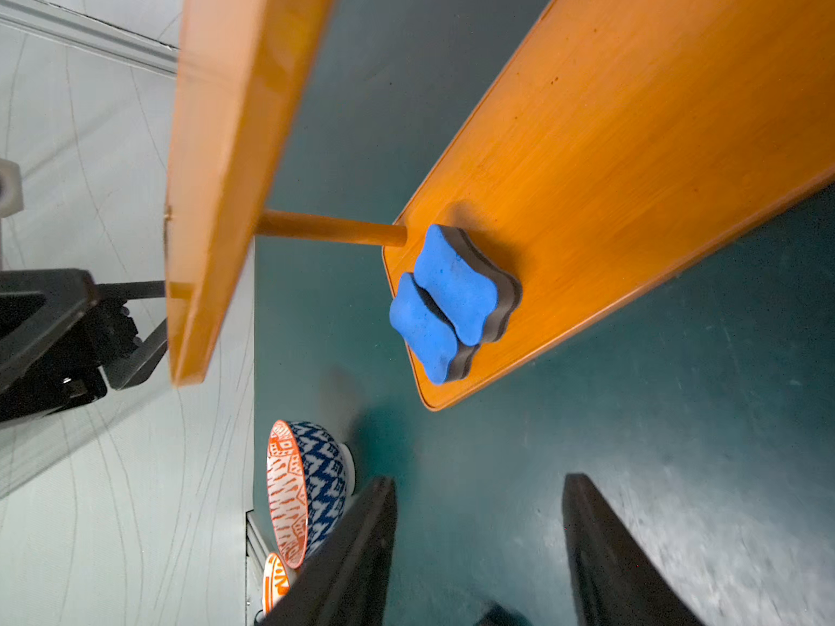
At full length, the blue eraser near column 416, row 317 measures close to 2.5 in.
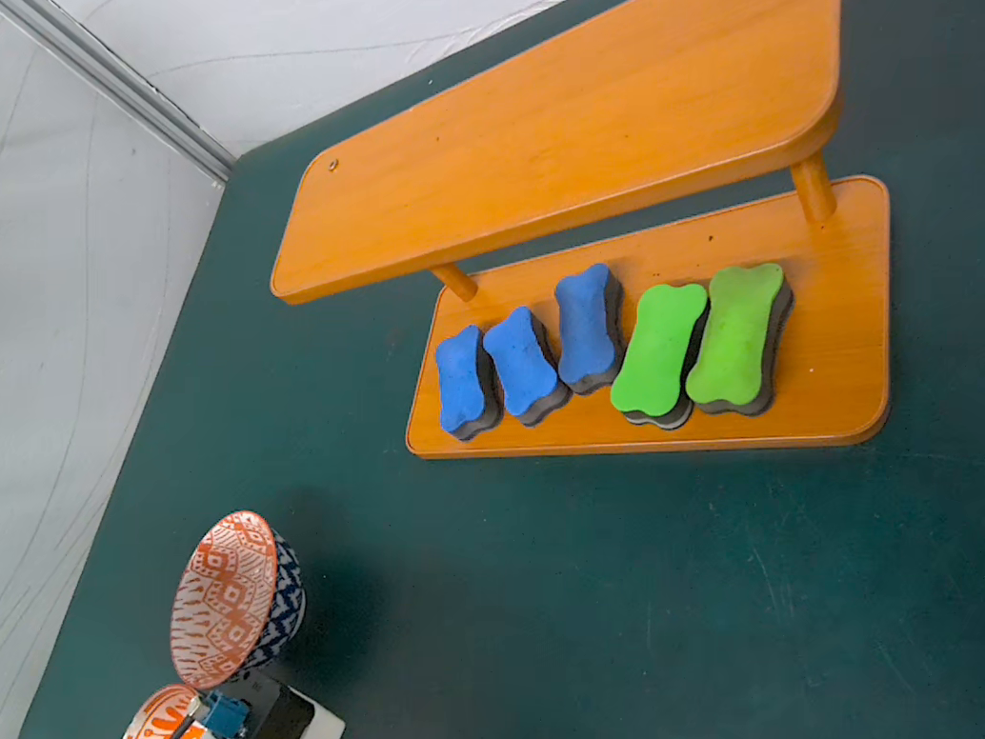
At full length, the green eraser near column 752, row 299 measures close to 2.9 in.
